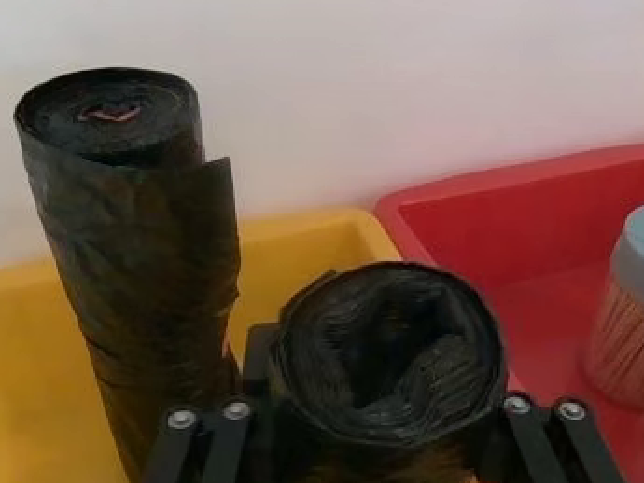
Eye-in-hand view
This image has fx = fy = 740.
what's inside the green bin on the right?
That bin is red; it holds a clear container of thin sticks.

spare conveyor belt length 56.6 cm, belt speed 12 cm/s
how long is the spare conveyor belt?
The spare conveyor belt is 56.6 cm long.

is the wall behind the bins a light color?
Yes, it's whitish.

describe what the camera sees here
Two rolls of black plastic bags are in front of a yellow bin, with the gripper around the nearer one, and a red bin to the right holds a clear container of thin sticks.

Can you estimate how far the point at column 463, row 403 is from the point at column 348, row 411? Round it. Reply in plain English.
2 centimetres

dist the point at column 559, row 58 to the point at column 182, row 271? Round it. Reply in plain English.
Approximately 22 centimetres.

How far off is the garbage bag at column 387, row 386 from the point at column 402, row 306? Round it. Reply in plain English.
2 centimetres or so.

